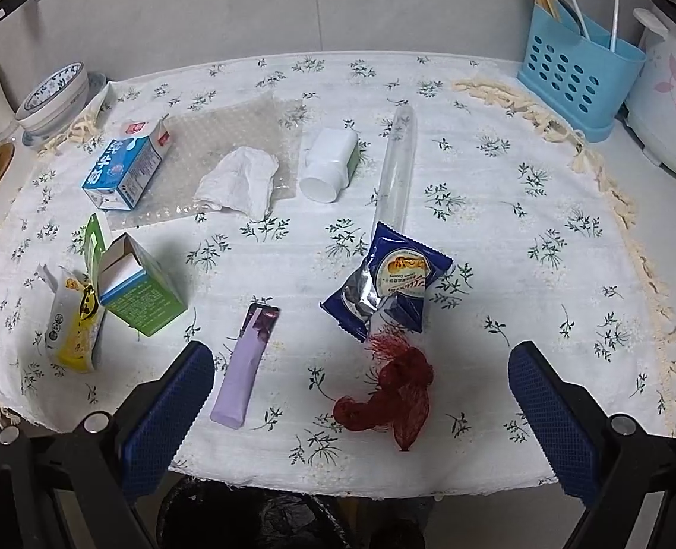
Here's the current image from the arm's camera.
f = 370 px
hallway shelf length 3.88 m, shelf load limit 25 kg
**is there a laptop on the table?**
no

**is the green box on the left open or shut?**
open

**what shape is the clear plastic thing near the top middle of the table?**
long and narrow, tube-like

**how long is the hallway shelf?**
The hallway shelf is 3.88 m long.

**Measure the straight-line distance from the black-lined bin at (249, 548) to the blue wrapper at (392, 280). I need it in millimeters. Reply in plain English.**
Around 613 mm.

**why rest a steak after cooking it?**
Resting lets the juices settle so less runs out when you cut it.

